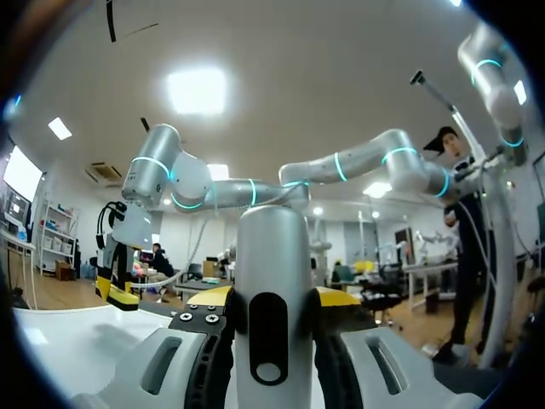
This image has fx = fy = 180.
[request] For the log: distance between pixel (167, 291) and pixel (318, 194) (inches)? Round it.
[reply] Roughly 170 in.
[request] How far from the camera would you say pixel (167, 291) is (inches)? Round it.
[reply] Roughly 135 in.
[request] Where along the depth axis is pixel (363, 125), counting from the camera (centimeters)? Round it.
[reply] Roughly 207 cm.
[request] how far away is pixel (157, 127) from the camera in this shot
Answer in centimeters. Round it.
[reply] Roughly 33 cm.
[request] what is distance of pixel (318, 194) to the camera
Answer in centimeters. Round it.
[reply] Roughly 407 cm.
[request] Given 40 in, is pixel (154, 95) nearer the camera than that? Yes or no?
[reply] No.
